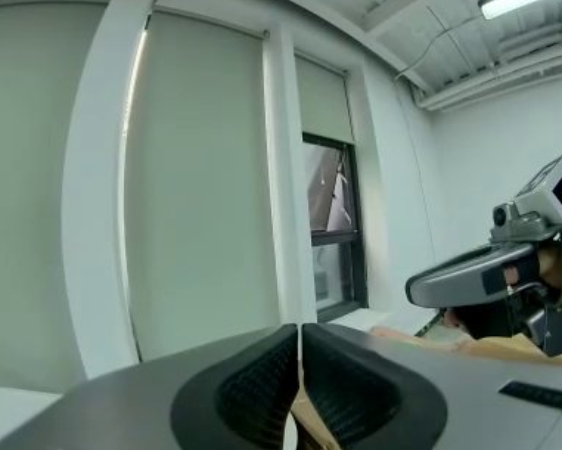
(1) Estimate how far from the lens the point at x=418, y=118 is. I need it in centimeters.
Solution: 204.8 centimeters.
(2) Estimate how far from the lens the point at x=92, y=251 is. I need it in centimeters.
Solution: 66.3 centimeters.
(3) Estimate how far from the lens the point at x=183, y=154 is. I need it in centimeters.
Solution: 101.5 centimeters.
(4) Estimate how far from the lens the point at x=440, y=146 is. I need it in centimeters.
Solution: 224.3 centimeters.
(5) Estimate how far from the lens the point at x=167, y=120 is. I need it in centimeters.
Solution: 97.0 centimeters.
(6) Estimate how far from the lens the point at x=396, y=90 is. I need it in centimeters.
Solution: 184.2 centimeters.
